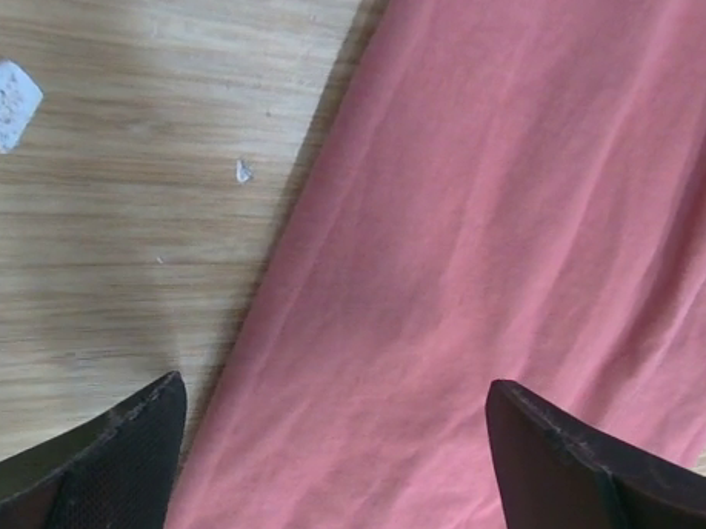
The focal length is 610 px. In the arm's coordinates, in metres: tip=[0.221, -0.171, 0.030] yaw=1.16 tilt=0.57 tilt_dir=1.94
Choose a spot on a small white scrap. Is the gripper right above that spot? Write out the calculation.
Small white scrap: pixel (16, 96)
Spot straight below the gripper: (309, 345)
Error right in the picture ~ -0.056 m
Error up in the picture ~ 0.069 m
Picture right, in the arm's axes = (cos(yaw), sin(yaw)) = (cos(1.16), sin(1.16)) = (0.399, 0.917)
Picture up, in the arm's axes = (-sin(yaw), cos(yaw)) = (-0.917, 0.399)
Move = error right * picture right + error up * picture up = -0.056 * (0.399, 0.917) + 0.069 * (-0.917, 0.399) = (-0.086, -0.024) m
Goal = tip + move = (0.221, -0.171) + (-0.086, -0.024) = (0.135, -0.195) m
Length of the move = sqrt((-0.086)**2 + (-0.024)**2) = 0.089 m
Lined up (within 0.02 m)? 0.089 >= 0.02, so no
